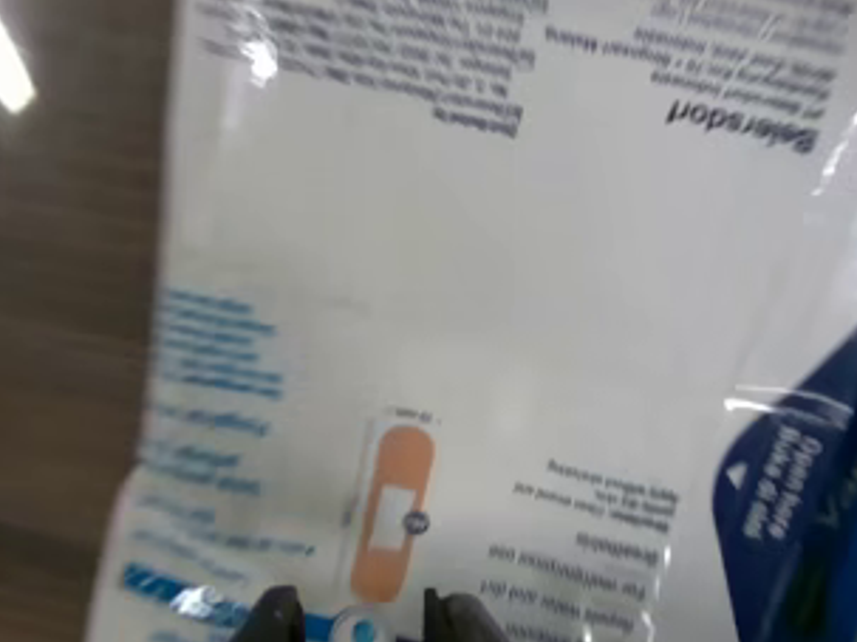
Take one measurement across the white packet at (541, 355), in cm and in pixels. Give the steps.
Physical size ≈ 8.0 cm
Endpoints: (158, 279), (843, 416)
Size in the image = √((843 - 158)² + (416 - 279)²) = 699 px
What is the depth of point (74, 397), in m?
0.154
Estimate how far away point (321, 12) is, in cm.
9.6
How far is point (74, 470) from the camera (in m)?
0.158
